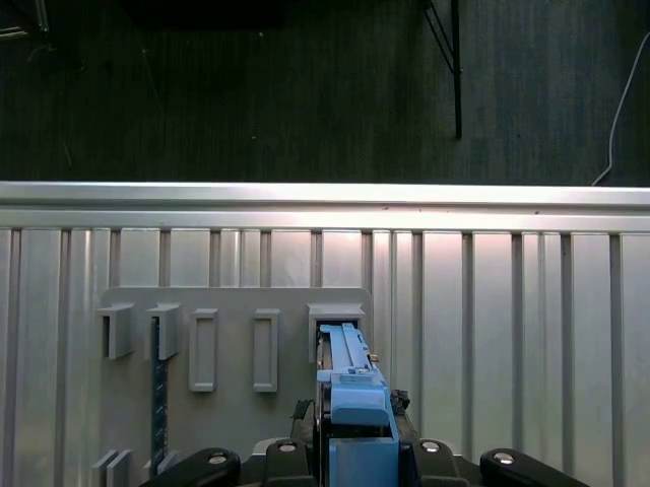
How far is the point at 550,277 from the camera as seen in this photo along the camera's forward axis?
317 millimetres

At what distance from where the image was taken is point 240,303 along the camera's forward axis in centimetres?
30.5

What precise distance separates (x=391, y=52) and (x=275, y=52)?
333 millimetres

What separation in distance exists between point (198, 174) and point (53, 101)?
18.68 inches

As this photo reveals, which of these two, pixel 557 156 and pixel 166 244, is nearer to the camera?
pixel 166 244

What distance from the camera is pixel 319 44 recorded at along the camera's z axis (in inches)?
45.22

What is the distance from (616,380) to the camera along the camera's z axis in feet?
1.04

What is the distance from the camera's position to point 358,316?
0.900ft

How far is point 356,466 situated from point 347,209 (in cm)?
22.4

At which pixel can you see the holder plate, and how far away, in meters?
(285,298), 0.307 meters

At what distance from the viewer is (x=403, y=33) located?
115.6cm

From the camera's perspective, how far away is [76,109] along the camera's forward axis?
113.8 cm

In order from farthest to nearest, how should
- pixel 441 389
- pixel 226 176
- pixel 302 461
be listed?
pixel 226 176 > pixel 441 389 > pixel 302 461

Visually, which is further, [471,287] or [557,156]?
[557,156]

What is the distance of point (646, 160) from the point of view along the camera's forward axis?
1.16 metres

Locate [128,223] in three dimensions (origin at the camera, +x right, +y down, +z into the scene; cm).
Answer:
(-15.4, -1.9, 31.4)

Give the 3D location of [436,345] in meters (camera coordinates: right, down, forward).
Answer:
(0.087, 0.076, 0.314)

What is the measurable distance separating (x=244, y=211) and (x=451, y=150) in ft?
3.16
